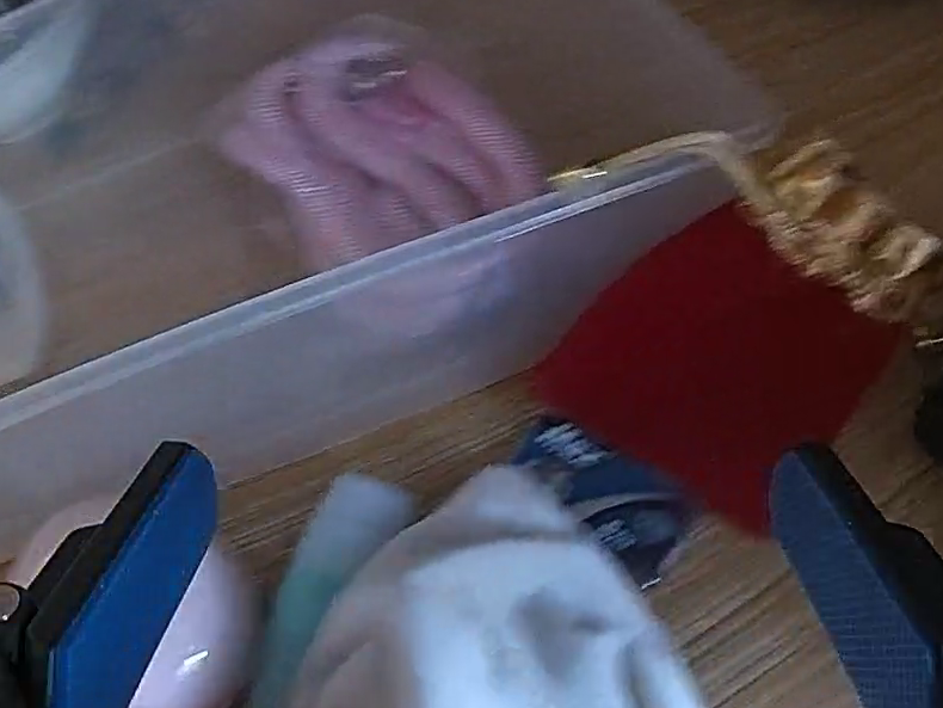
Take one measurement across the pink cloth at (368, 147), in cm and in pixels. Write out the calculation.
Actual span ~ 7.1 cm
Endpoints: (275, 192), (479, 94)
Apparent span = sqrt((479 - 275)**2 + (192 - 94)**2) = 226 px
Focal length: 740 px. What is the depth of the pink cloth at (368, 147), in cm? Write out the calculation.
Distance from the camera = focal length * actual span / apparent span = 740 * 7.1 / 226 = 23.2 cm
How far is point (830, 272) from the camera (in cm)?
15.3
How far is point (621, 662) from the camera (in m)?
0.135
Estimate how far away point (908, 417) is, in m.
0.192
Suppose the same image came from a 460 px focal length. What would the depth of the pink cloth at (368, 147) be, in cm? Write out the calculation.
Distance from the camera = focal length * actual span / apparent span = 460 * 7.1 / 226 = 14.5 cm
